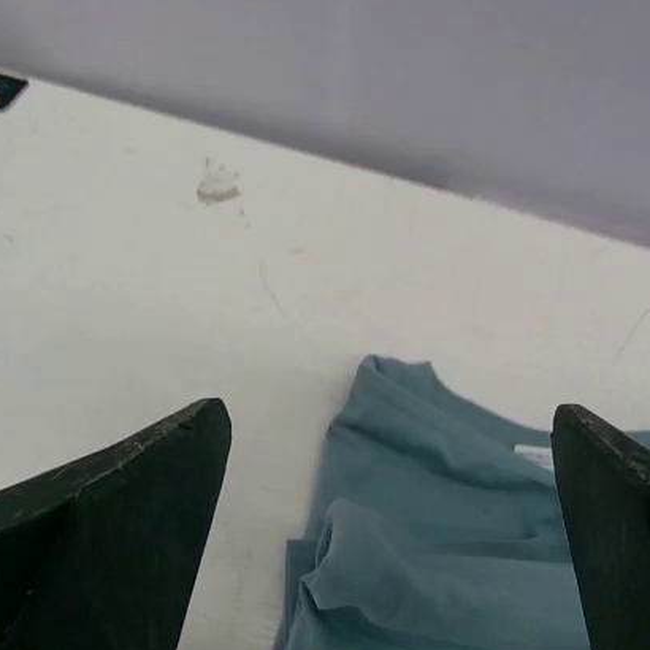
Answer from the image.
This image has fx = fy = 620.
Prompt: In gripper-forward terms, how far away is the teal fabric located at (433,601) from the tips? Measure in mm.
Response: 6 mm

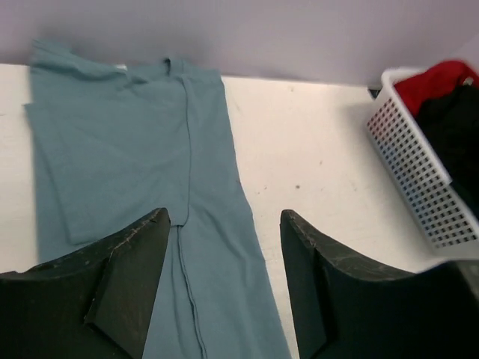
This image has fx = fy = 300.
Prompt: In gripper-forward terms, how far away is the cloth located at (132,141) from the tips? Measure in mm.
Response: 198 mm

